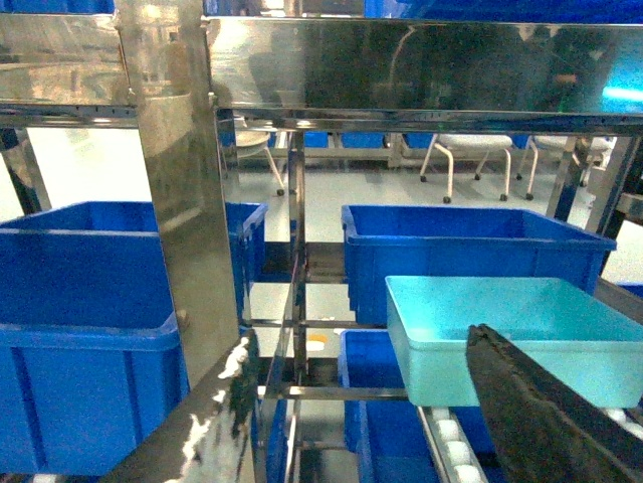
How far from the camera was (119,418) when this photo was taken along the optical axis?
0.384m

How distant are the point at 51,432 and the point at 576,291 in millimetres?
735

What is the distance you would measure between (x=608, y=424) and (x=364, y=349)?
1056mm

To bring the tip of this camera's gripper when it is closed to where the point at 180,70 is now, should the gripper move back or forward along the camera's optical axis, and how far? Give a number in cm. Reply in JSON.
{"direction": "forward", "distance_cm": 8.1}

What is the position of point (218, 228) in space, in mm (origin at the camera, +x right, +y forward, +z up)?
(-57, 214, 11)

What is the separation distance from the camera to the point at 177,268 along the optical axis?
0.738ft

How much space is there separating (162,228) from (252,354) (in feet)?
0.470

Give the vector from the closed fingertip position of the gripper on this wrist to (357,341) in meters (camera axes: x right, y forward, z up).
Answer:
(0.071, 1.000, -0.224)

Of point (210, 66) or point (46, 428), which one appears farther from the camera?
point (46, 428)

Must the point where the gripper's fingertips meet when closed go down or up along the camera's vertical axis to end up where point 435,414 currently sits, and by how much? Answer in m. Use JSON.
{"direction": "down", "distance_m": 0.187}

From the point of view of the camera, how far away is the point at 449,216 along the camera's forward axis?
101.9 cm

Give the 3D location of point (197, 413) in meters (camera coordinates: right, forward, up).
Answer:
(-0.023, 0.072, -0.029)

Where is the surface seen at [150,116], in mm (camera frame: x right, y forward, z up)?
(-81, 189, 61)

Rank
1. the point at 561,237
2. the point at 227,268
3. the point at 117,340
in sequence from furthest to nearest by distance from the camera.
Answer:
1. the point at 561,237
2. the point at 117,340
3. the point at 227,268

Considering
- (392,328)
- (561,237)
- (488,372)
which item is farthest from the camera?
(561,237)

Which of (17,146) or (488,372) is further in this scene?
(17,146)

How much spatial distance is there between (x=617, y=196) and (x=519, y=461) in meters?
1.054

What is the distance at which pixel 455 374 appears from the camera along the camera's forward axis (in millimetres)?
505

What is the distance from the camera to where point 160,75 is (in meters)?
0.182

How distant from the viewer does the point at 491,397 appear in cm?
9.0

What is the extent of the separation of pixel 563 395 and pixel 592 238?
824mm

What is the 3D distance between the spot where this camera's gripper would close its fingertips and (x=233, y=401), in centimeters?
3.5

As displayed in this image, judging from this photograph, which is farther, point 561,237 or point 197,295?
point 561,237

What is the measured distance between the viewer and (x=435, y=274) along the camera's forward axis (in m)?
0.724

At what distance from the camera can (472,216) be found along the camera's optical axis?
102.2 cm

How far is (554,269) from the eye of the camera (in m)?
0.732

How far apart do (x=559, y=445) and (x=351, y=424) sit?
3.018 ft
